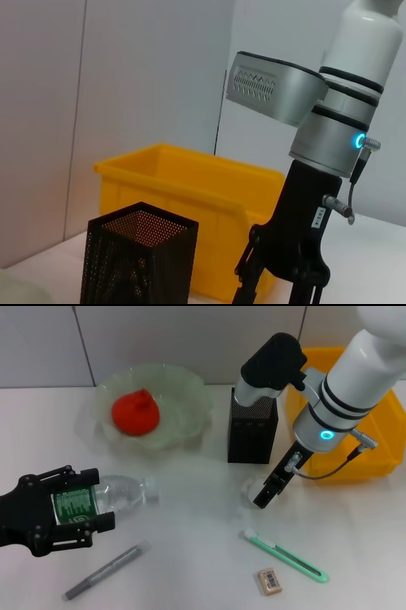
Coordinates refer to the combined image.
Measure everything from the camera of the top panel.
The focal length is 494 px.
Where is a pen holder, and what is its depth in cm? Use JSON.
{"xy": [139, 256], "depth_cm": 41.1}
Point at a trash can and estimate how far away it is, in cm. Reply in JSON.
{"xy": [188, 174], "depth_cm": 66.5}
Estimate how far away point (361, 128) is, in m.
0.396
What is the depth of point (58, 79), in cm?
56.2
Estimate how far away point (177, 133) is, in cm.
84.5
